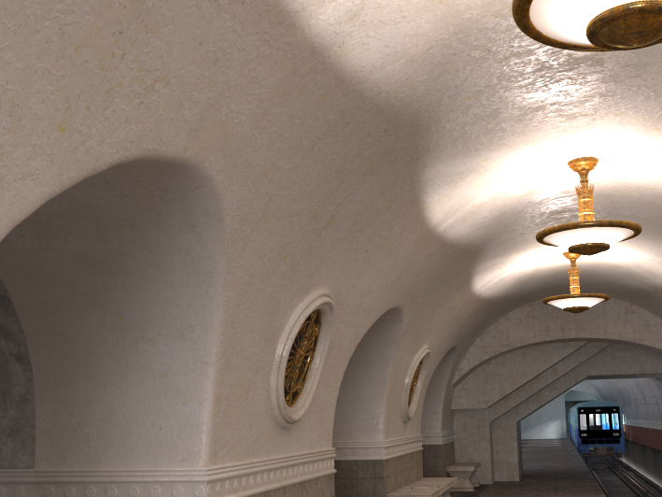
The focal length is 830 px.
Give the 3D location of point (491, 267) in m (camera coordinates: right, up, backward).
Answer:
(2.39, -0.29, -12.25)

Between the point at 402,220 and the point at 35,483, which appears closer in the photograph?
the point at 35,483

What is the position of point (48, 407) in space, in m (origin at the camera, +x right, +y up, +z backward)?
(-2.00, -1.13, -5.88)

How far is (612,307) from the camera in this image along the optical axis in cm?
1698

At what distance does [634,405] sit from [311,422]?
28.8 meters

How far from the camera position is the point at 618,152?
795 cm

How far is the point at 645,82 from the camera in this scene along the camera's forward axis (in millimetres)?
6281

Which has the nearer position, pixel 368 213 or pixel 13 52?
pixel 13 52

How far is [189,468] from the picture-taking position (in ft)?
18.1

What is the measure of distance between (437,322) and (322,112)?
8.05m

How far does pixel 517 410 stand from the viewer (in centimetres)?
1944

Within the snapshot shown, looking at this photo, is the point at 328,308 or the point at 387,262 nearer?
the point at 328,308

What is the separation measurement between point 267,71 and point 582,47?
158 centimetres

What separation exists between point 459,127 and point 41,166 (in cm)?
393

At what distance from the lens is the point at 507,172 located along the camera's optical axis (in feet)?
26.8

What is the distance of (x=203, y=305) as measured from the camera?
5.46 metres

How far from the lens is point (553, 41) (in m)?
3.87

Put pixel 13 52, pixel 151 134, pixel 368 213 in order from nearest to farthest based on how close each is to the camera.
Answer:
pixel 13 52 → pixel 151 134 → pixel 368 213

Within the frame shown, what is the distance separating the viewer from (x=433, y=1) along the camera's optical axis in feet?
15.4

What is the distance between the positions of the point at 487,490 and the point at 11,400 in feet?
42.0

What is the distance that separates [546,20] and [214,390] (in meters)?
3.29

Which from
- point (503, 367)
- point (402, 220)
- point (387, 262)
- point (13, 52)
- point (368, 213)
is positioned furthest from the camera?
point (503, 367)

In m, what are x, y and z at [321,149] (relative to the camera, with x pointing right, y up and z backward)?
(-0.06, 0.65, -5.47)
